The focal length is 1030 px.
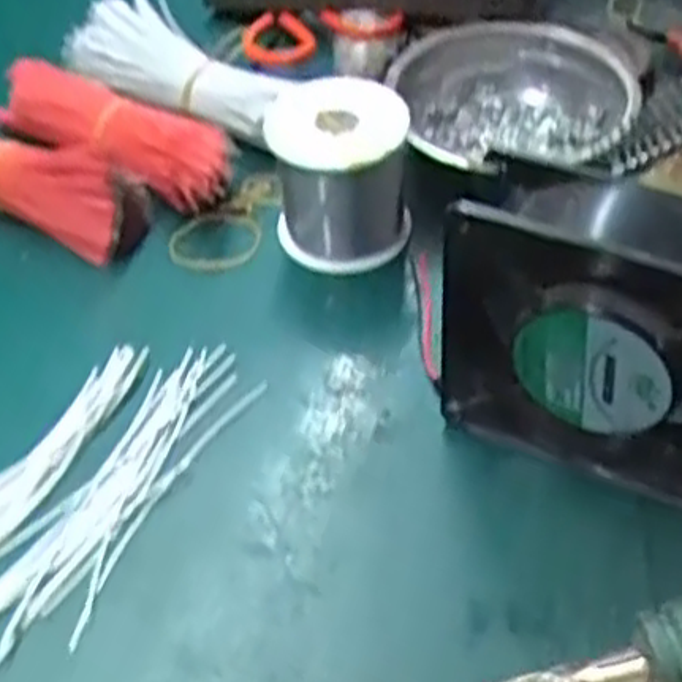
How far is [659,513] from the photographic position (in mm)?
402

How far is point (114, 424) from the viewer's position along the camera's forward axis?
0.45m

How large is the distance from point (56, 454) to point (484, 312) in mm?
189

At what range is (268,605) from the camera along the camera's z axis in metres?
0.39

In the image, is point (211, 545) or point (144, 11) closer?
point (211, 545)

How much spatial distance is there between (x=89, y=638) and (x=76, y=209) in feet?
0.73

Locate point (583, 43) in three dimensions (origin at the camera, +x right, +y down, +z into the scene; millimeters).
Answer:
(135, -165, 580)

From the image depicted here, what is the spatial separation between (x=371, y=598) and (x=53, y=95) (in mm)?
349

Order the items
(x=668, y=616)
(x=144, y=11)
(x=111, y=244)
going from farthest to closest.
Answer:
(x=144, y=11)
(x=111, y=244)
(x=668, y=616)

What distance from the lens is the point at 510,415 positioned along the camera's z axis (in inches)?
16.66

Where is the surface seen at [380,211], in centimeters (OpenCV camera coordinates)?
(1.9, -6.3, 50.8)

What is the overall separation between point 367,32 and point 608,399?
324 mm

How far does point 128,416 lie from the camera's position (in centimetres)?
44.9

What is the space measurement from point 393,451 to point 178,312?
0.13 meters

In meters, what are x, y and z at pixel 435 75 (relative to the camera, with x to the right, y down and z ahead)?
(0.053, -0.149, 0.585)

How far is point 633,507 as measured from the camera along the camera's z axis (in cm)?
40.6

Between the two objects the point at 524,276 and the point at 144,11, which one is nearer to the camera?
the point at 524,276

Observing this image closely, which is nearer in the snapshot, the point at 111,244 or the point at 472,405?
the point at 472,405

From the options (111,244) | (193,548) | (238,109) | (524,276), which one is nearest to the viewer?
(524,276)

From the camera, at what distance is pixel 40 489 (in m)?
0.42

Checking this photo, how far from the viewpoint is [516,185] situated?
376 mm

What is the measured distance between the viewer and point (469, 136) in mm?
576
